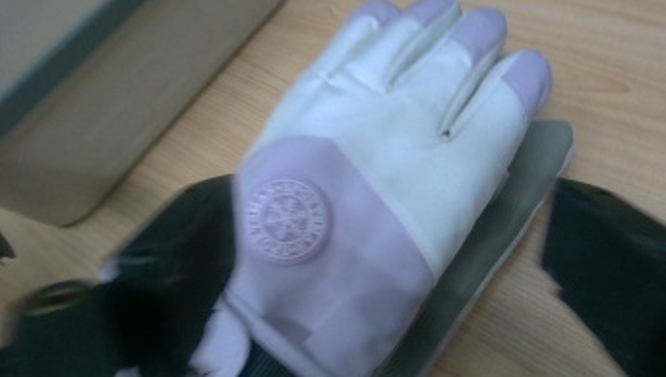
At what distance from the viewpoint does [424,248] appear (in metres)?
0.13

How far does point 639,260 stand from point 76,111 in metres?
0.26

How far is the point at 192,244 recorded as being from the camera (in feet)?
0.23

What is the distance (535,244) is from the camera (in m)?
0.18

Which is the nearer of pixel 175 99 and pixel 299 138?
pixel 299 138

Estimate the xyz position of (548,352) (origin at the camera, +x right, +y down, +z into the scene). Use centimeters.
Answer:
(8.5, 6.5, 16.2)

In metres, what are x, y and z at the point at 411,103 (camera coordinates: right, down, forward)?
(0.029, -0.031, 0.154)

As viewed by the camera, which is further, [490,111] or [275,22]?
[275,22]

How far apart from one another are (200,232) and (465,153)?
101mm

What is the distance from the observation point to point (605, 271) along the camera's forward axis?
7.4 centimetres

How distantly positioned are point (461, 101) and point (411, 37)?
0.129ft

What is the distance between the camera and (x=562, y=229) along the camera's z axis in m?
0.09

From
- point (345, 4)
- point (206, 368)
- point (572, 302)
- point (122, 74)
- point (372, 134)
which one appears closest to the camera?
point (572, 302)

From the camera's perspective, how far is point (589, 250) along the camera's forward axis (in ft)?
0.25

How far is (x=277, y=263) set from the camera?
0.14 metres

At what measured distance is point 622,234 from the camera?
2.72 inches

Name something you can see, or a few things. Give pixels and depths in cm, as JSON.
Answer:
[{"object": "glove", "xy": [384, 174], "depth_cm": 14.5}, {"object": "tub", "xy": [84, 68], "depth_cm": 22.6}]

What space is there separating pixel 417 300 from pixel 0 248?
0.675ft
